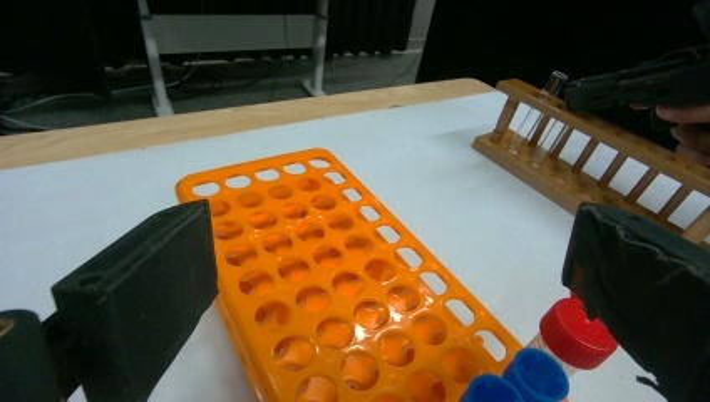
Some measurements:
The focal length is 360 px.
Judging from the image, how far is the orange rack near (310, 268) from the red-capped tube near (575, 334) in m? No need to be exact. They're about 0.13 meters apart.
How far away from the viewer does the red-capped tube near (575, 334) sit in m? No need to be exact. About 0.11 meters.
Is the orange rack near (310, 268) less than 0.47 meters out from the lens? Yes
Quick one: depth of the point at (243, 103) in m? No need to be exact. About 1.77 meters.
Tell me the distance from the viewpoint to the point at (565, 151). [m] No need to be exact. I'd estimate 0.47 meters.
